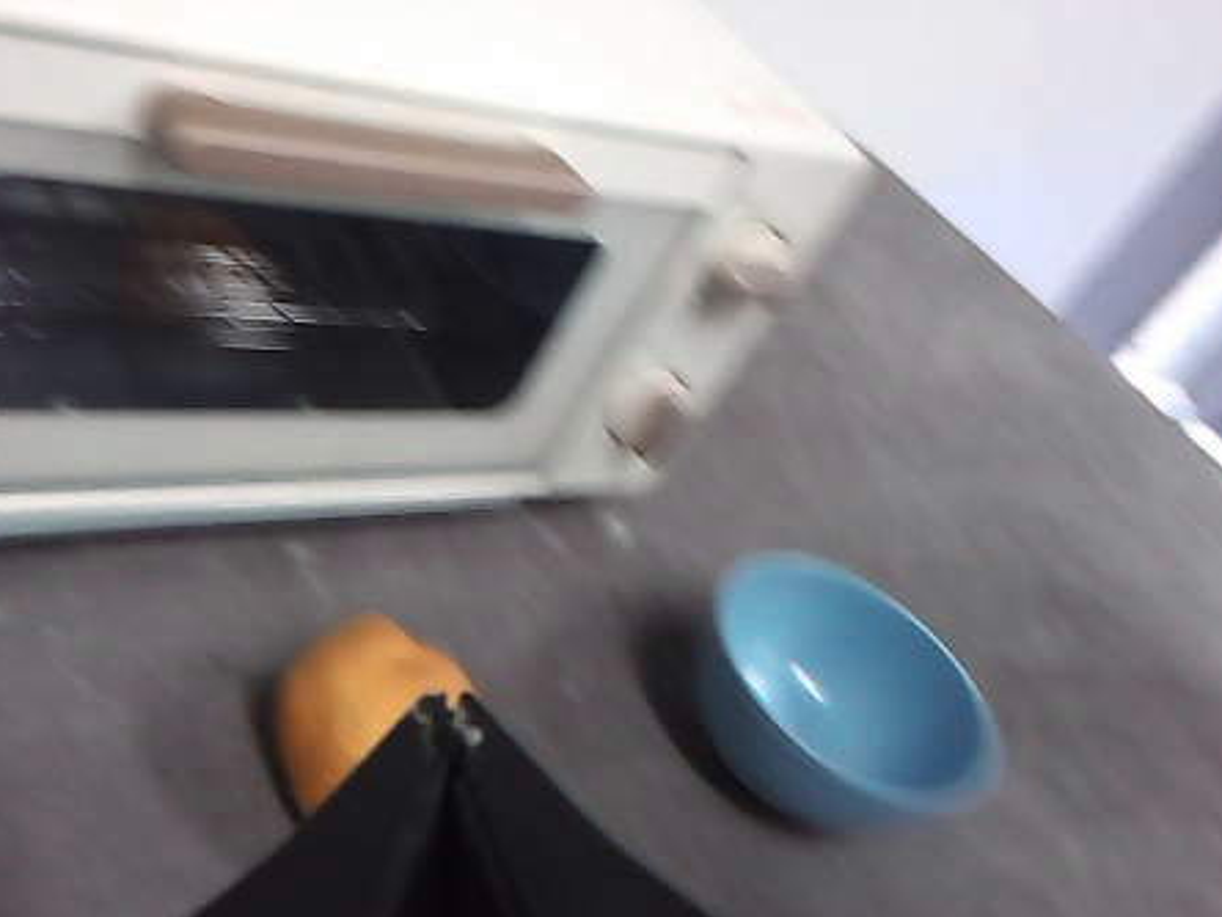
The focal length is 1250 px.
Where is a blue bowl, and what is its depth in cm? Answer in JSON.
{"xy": [840, 709], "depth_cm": 52.7}
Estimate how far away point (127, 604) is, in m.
0.45
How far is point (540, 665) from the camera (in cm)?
50.4
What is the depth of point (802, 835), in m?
0.49
